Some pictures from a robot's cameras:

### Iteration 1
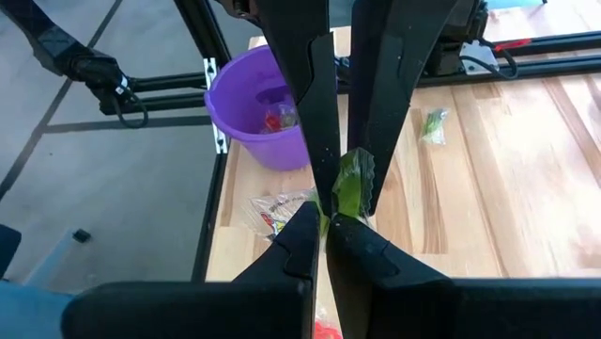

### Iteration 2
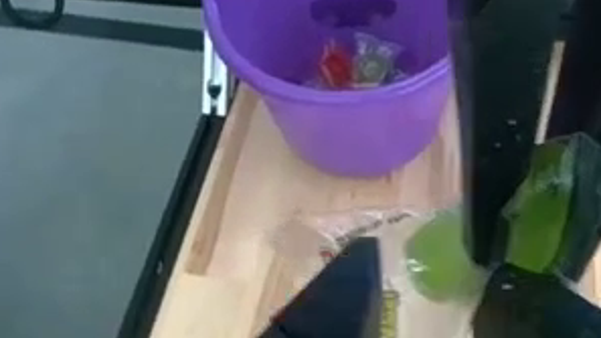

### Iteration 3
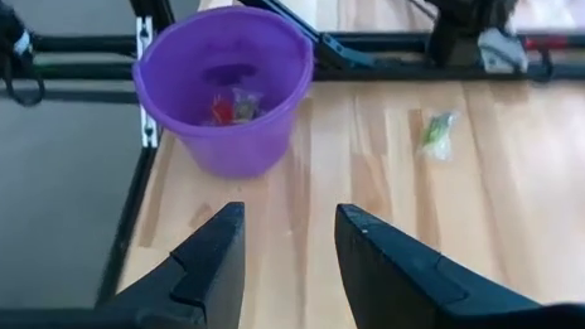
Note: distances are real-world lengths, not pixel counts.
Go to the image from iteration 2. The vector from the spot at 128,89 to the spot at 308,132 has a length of 133.5 cm.
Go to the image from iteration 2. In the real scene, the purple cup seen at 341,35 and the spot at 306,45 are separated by 2.9 cm, point to point.

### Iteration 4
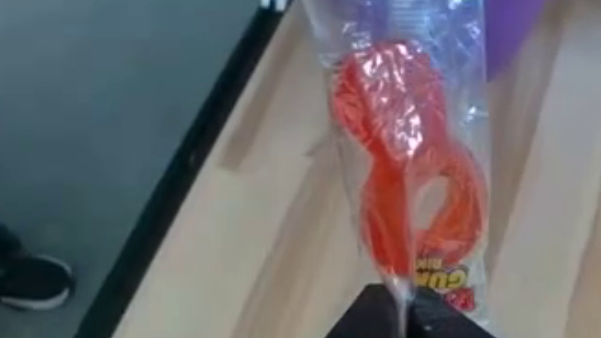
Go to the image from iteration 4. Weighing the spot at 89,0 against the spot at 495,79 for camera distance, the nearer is the spot at 495,79.
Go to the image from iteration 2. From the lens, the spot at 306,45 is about 48.1 cm away.

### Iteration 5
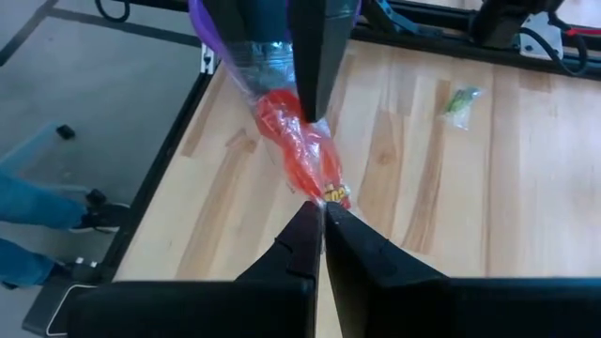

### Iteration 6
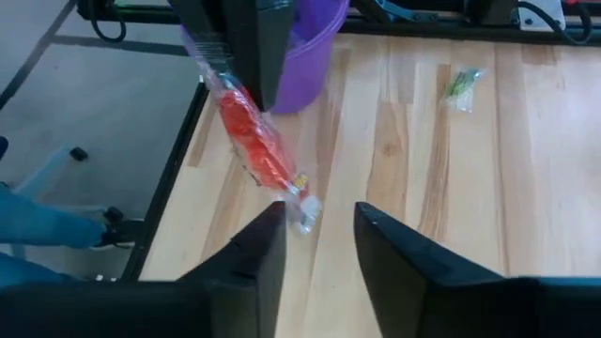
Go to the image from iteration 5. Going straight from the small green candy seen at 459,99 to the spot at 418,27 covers 11.7 cm.
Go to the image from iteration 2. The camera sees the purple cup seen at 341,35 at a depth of 49.0 cm.
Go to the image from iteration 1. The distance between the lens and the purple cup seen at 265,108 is 49.2 cm.
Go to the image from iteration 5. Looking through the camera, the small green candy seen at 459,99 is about 38.3 cm away.
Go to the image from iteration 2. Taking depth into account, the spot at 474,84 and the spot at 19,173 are 161.0 cm apart.
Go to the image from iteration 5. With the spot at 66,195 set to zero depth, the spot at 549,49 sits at -79.1 cm.
